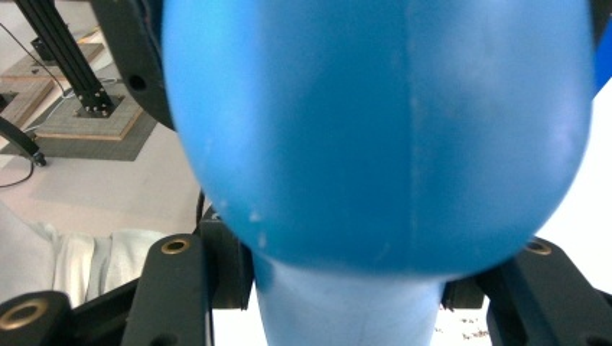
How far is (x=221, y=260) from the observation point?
7.8 cm

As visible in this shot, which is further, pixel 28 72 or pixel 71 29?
pixel 71 29

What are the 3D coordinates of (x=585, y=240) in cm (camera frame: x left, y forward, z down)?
(-25.9, 28.8, 6.3)

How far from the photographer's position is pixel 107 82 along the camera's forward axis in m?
1.608

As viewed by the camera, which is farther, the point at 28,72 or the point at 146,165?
the point at 28,72

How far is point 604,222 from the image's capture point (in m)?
0.300

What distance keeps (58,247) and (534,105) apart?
484 mm

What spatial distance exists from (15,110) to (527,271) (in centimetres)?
204.3

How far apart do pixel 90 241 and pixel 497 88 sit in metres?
0.486

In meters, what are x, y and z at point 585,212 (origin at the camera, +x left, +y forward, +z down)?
(-0.278, 0.309, 0.040)

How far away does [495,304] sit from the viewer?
6.8 cm

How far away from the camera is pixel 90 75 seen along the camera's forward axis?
1.327m

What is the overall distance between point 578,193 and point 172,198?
3.727ft

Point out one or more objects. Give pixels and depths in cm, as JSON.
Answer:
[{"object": "bottle", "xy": [376, 130], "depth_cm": 3.9}]

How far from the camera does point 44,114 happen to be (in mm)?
1457

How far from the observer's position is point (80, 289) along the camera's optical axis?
35.8 cm

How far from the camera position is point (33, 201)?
1161 mm

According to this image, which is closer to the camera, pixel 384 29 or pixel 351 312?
pixel 384 29
